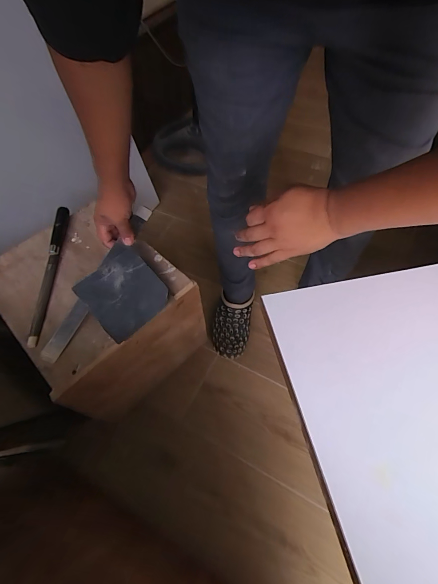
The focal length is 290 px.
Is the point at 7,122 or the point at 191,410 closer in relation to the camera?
the point at 191,410

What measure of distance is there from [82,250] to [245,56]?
45.6 cm

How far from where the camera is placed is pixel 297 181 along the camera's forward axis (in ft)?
3.77

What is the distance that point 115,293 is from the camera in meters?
0.55

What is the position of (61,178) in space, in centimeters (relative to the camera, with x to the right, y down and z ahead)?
(-58.4, -41.9, 108.9)

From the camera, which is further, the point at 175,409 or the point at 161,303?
the point at 175,409

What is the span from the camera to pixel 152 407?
73.4 centimetres

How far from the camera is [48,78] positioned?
1045 millimetres

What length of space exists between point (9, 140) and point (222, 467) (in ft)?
3.74

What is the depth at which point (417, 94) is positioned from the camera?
400mm

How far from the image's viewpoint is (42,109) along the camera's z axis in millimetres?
1027

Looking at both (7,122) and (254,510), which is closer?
(254,510)

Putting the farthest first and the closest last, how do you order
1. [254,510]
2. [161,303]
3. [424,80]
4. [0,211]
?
[0,211], [254,510], [161,303], [424,80]

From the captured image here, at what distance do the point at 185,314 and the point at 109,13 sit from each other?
1.621 feet

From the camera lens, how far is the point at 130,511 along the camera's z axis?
637mm

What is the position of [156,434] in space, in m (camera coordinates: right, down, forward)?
(-0.154, 0.350, 0.723)

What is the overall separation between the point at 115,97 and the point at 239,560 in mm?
909

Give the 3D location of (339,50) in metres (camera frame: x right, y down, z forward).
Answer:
(0.160, -0.322, 0.390)

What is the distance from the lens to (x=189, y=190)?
3.930ft

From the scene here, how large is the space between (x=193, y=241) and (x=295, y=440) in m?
0.79

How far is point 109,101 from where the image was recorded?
1.318 ft

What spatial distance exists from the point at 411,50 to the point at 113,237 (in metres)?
0.53

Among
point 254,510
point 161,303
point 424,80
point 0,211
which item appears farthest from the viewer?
point 0,211
